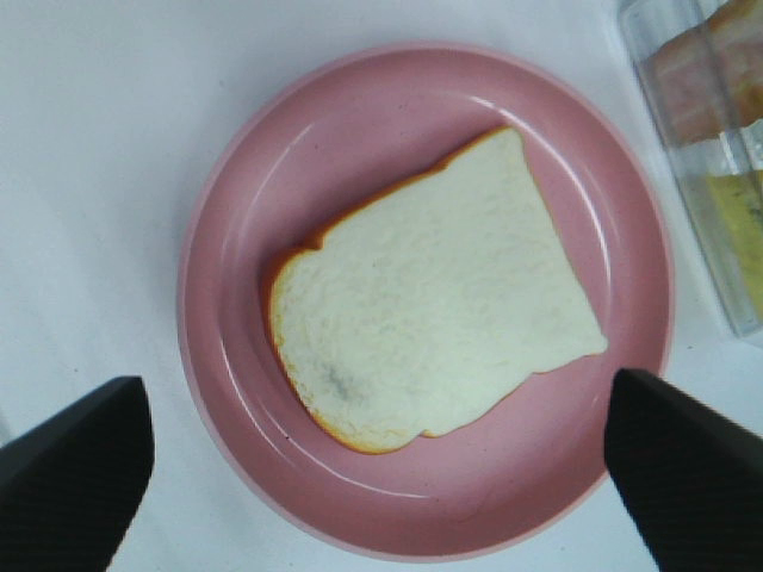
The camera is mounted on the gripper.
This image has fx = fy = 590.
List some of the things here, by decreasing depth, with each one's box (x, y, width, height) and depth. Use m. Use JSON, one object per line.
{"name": "pink plate", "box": [179, 43, 493, 517], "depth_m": 0.253}
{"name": "white bread slice", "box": [263, 128, 344, 325], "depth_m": 0.243}
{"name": "clear plastic container", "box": [620, 0, 143, 346], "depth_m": 0.241}

